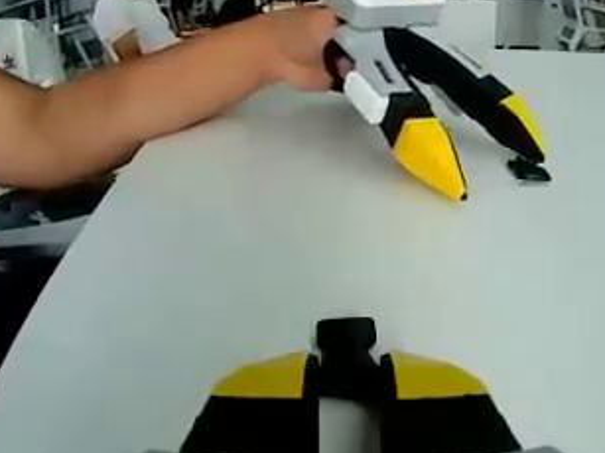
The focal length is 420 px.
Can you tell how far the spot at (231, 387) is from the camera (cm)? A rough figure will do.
Roughly 10 cm.
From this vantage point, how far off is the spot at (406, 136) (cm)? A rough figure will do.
Roughly 22 cm.
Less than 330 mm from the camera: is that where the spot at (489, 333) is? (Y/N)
Y.
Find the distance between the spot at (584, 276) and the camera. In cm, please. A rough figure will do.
Roughly 15 cm.
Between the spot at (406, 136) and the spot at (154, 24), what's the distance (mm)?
Roughly 1762 mm.
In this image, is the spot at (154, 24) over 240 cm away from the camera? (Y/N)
N.
